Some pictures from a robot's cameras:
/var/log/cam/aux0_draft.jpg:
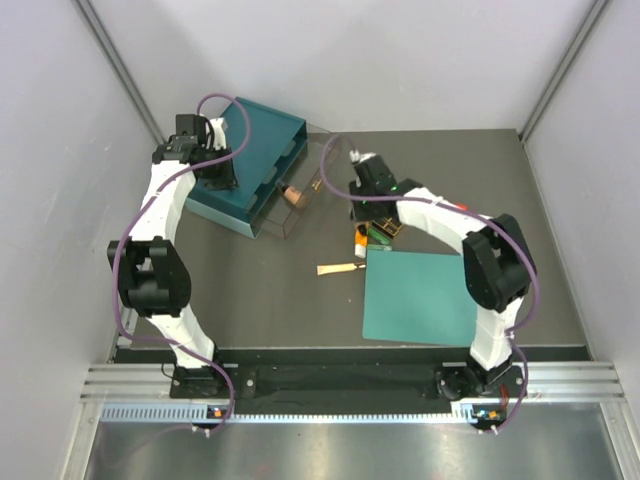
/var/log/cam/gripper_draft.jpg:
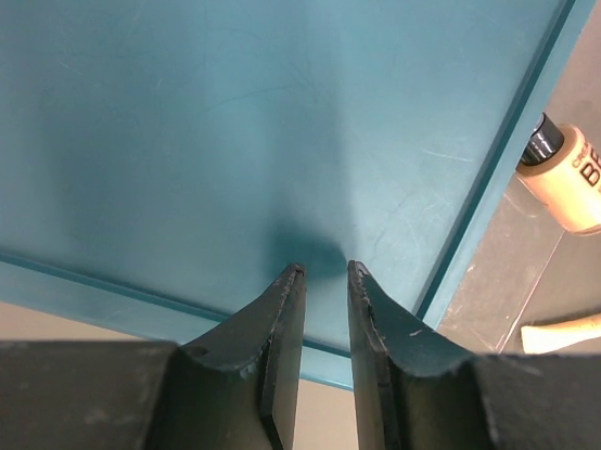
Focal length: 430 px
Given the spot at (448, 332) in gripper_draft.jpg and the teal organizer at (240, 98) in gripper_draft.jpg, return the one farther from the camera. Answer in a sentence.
The spot at (448, 332) in gripper_draft.jpg is further.
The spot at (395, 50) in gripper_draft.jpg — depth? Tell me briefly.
Roughly 138 mm from the viewpoint.
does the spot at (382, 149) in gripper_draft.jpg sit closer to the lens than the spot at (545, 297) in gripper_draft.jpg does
Yes
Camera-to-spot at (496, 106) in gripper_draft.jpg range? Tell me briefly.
147 mm, roughly.
